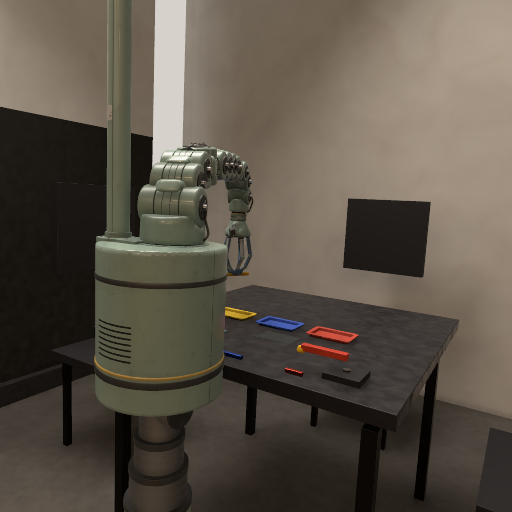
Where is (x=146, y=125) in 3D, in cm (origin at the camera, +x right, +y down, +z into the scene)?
(-80.2, -95.6, 319.8)

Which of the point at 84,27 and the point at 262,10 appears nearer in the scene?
the point at 84,27

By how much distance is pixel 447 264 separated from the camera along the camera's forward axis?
2.722 m

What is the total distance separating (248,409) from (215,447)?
247 mm

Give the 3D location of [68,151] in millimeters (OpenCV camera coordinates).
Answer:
(-1155, -643, 2687)

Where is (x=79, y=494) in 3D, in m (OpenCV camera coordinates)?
(-0.720, 0.973, 1.779)

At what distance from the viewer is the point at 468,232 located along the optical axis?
8.676 feet

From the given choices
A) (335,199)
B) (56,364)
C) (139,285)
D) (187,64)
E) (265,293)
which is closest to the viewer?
(139,285)

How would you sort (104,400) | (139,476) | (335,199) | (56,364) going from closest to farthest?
(104,400), (139,476), (56,364), (335,199)

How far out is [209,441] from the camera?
2.212 m

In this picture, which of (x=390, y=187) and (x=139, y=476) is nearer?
(x=139, y=476)

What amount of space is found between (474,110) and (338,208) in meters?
1.010

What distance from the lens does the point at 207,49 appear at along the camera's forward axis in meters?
3.542

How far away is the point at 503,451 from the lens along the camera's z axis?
4.494ft

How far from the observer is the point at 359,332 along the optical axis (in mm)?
1536

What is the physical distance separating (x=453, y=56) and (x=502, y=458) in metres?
2.256

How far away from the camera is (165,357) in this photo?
2.874ft

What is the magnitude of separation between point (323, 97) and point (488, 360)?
2.022m

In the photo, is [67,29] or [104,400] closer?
[104,400]

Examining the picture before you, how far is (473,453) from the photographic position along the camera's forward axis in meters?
2.219

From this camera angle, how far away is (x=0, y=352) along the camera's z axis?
8.083ft

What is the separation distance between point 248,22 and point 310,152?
1140 mm

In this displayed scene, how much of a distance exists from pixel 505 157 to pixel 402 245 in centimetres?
79.4
